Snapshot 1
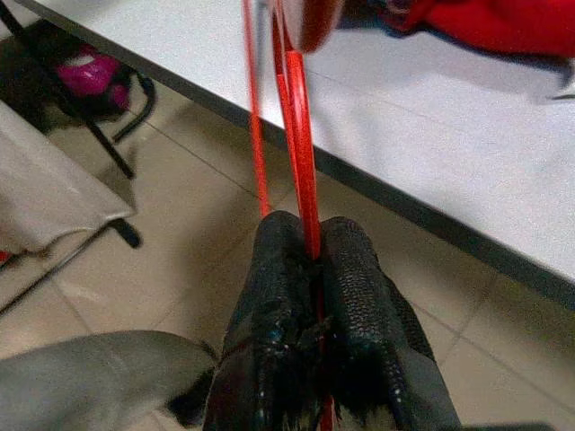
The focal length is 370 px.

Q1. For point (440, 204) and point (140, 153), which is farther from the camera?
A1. point (140, 153)

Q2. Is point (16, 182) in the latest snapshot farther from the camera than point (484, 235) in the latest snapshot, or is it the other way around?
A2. point (16, 182) in the latest snapshot

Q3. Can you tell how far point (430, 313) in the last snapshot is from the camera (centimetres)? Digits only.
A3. 77.1

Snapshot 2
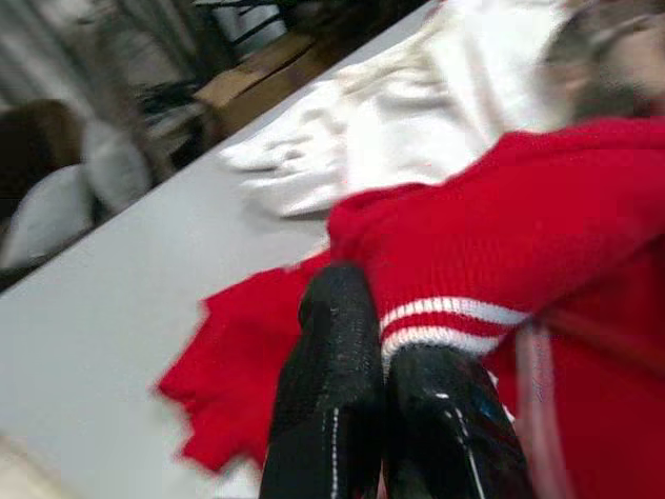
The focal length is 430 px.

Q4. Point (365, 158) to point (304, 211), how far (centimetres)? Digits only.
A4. 8.3

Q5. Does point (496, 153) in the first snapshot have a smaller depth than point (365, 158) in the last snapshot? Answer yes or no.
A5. Yes

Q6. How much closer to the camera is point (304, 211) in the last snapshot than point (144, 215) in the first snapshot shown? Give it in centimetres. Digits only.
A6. 57.9

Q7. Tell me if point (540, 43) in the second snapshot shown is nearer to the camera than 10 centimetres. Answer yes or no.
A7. No

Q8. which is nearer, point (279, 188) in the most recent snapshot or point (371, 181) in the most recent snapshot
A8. point (371, 181) in the most recent snapshot

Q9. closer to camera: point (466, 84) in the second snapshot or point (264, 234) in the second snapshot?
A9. point (466, 84) in the second snapshot

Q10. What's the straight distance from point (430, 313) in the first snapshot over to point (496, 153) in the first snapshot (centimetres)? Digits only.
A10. 69.8

